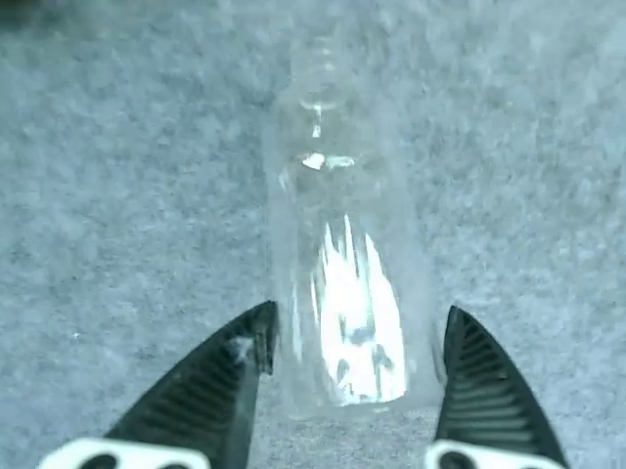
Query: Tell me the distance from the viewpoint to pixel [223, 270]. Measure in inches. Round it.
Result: About 7 in.
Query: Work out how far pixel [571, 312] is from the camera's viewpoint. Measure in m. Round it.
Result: About 0.18 m.
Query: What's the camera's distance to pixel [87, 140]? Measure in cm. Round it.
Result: About 15 cm.
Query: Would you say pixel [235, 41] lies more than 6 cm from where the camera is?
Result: Yes.
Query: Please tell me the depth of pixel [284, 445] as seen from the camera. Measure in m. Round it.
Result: About 0.20 m.
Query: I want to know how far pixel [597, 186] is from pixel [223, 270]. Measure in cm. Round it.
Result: About 14 cm.
